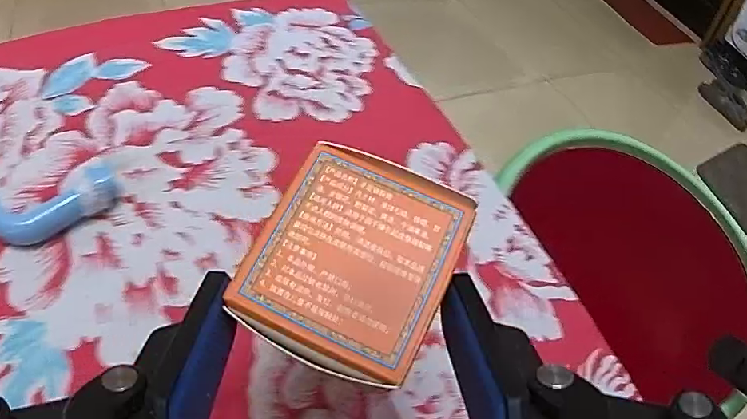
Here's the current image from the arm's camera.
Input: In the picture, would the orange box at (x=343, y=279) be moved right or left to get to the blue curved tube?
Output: Left
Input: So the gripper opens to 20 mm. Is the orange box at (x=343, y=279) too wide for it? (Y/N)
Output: Y
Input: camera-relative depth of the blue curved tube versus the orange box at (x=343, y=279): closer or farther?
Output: Farther
